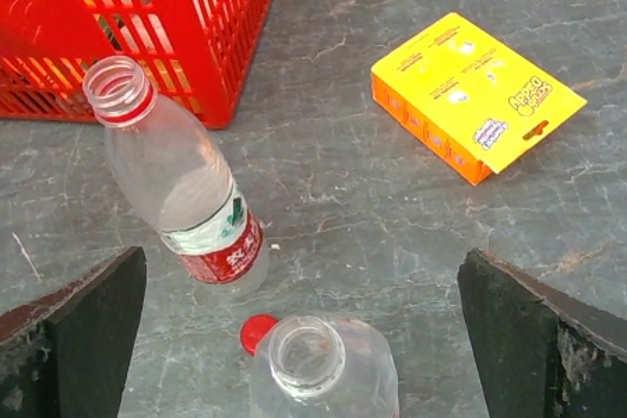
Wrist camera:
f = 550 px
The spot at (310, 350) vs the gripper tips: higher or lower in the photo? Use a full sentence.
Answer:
The spot at (310, 350) is lower in the photo.
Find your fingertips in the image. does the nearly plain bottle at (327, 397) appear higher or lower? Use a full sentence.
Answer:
The nearly plain bottle at (327, 397) is lower in the image.
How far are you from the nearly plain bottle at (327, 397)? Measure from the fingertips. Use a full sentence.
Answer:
The gap from the gripper tips to the nearly plain bottle at (327, 397) is around 3.8 in.
